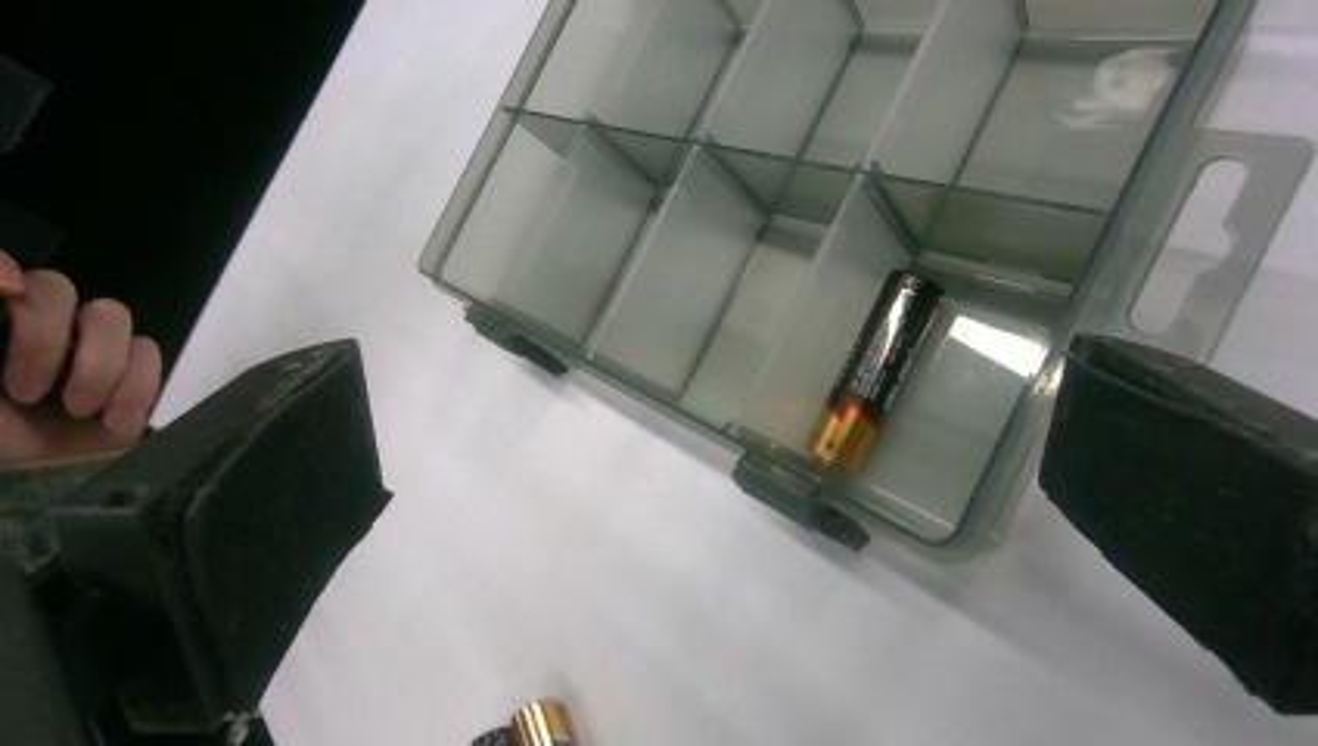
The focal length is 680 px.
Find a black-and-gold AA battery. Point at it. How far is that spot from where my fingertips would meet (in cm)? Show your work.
Where the fingertips would meet: at (711, 412), depth ~ 11.2 cm
Black-and-gold AA battery: at (899, 318), depth ~ 15.8 cm
Forward = object depth - fingertip depth = 15.8 - 11.2 = 4.6 cm
Right of the fingertips ~ 4.8 cm
Down from the fingertips ~ -1.9 cm
Distance = sqrt(forward**2 + right**2 + down**2) = sqrt(4.6**2 + 4.8**2 + (-1.9)**2) = 6.9 cm
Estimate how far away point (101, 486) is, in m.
0.057
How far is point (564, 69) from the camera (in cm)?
23.5
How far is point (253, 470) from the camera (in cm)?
6.4
